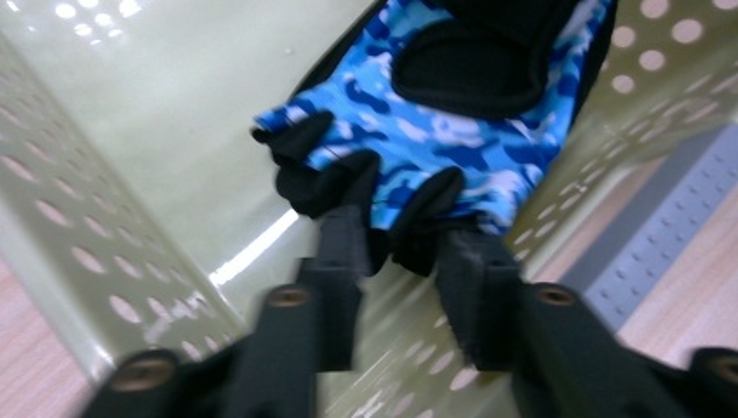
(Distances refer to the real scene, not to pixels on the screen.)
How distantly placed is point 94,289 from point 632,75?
0.681 ft

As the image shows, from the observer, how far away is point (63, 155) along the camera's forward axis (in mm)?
124

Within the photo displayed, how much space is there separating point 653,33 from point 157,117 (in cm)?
21.1

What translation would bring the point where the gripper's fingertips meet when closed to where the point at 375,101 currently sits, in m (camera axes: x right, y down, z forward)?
(-0.008, -0.043, 0.015)

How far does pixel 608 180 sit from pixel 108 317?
7.72 inches

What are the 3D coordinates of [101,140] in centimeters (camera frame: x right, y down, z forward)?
(-11.6, -3.0, 16.3)

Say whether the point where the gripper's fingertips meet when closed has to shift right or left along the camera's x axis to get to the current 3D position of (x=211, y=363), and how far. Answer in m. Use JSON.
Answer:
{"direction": "left", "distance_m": 0.037}

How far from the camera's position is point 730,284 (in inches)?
6.59

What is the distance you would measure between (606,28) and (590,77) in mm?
16

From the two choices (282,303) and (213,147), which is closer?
(282,303)

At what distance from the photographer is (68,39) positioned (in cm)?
17.7

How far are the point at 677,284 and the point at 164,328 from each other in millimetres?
201

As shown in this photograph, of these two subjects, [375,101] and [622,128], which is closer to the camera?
[375,101]

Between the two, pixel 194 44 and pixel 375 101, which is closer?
pixel 375 101

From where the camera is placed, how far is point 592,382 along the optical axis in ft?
0.156

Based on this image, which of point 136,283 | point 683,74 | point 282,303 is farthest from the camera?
point 683,74

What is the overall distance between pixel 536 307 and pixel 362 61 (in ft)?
0.332

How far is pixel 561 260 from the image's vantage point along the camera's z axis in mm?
165

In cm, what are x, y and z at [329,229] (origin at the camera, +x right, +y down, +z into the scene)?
(-0.9, 0.5, 9.1)

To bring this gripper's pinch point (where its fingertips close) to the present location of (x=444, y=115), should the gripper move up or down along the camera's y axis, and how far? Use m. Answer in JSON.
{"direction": "up", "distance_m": 0.038}

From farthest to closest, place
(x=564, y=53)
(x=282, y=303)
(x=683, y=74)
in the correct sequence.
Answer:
(x=683, y=74)
(x=564, y=53)
(x=282, y=303)

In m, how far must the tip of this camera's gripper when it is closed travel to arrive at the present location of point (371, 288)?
0.050

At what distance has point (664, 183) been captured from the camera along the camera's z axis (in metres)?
0.092

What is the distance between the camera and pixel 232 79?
0.178 m

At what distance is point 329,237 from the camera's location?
8.7 cm

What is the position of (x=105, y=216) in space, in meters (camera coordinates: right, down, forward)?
(-0.081, 0.003, 0.116)

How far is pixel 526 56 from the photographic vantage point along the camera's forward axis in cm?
12.8
